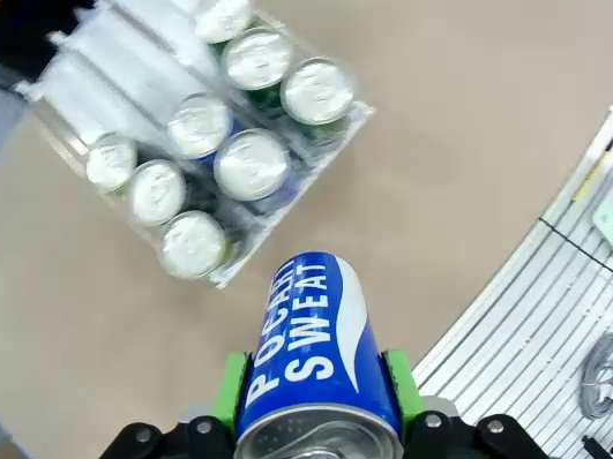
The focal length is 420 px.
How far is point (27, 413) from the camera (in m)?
0.465
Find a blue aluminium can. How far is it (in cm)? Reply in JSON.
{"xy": [319, 423], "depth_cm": 9.8}
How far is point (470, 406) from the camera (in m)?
0.582
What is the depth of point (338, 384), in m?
0.106
